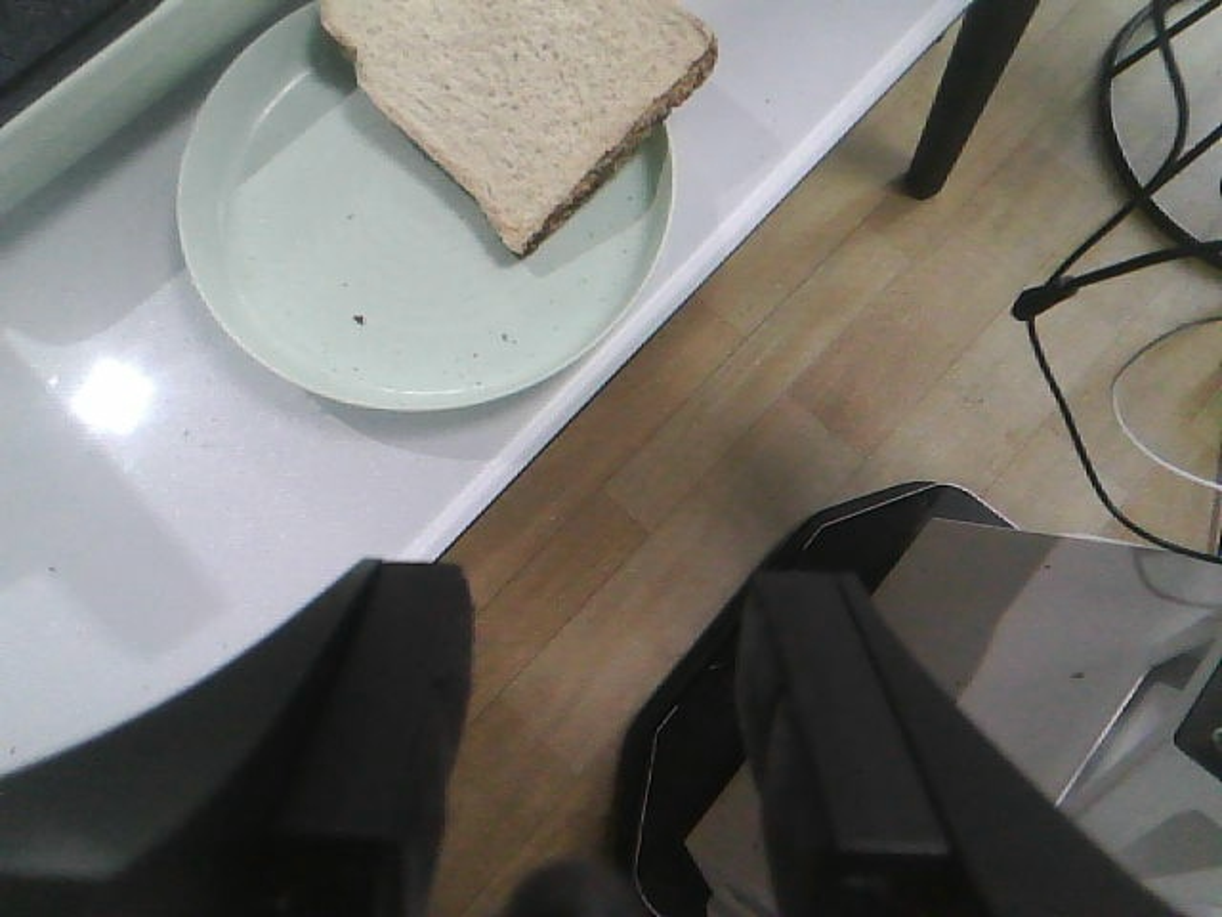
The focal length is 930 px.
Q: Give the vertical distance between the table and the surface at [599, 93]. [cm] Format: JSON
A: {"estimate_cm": 2.4}
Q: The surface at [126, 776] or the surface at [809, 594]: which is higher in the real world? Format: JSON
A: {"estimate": "surface at [126, 776]"}
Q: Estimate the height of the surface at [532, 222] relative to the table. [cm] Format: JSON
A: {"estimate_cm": 1.9}
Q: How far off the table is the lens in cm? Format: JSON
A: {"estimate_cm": 33.2}
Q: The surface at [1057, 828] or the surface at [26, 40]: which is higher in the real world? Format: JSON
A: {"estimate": "surface at [1057, 828]"}
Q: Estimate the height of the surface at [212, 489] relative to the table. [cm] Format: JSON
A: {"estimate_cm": 0.0}
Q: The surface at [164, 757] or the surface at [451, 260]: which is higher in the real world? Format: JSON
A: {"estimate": "surface at [164, 757]"}
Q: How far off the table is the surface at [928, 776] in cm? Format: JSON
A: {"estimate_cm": 24.9}
